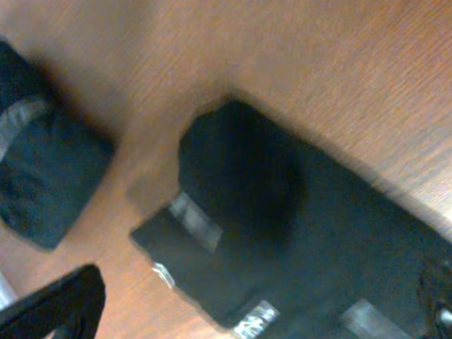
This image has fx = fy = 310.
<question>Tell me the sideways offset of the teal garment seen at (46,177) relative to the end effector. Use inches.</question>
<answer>The left/right gap between the gripper fingers and the teal garment seen at (46,177) measures 6.2 inches to the left.</answer>
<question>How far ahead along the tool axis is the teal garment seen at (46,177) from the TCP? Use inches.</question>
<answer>Along where the gripper points, the separation between its tips and the teal garment seen at (46,177) is 5.4 inches.</answer>
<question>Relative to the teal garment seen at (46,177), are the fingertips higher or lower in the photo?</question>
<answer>The fingertips are lower in the photo.</answer>
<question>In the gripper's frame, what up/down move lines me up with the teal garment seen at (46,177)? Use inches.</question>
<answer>In the gripper frame, the vertical correction needed to align with the teal garment seen at (46,177) is 1.3 inches down.</answer>
